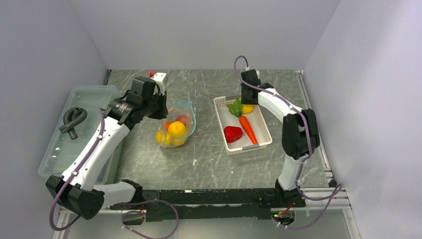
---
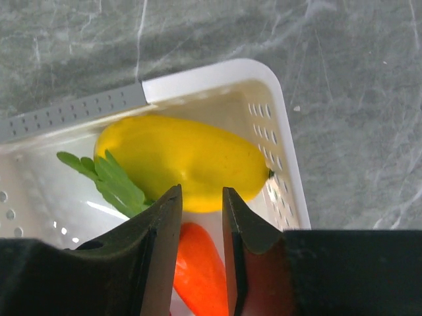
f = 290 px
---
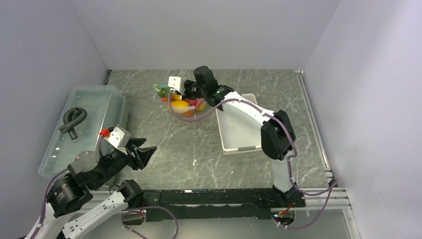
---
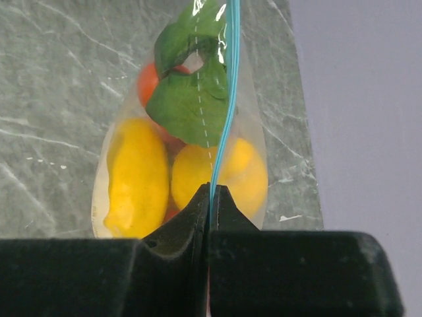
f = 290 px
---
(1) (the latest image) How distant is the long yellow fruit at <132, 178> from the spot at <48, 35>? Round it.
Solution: Approximately 21 centimetres.
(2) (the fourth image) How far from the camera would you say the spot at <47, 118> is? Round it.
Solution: Approximately 30 centimetres.
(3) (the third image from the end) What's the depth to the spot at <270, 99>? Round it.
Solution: Approximately 14 centimetres.
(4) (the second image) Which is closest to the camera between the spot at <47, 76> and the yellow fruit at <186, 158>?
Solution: The yellow fruit at <186, 158>.
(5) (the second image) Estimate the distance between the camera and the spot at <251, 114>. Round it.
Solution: Approximately 20 centimetres.
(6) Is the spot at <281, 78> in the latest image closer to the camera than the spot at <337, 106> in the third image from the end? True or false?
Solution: False.
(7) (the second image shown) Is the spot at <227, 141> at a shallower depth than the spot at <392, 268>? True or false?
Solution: False.
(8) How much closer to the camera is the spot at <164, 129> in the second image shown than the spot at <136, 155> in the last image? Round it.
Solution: 4 centimetres.
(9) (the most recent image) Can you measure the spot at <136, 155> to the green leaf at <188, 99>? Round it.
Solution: Approximately 8 centimetres.
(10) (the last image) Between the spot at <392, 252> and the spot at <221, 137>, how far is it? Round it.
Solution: Approximately 37 centimetres.
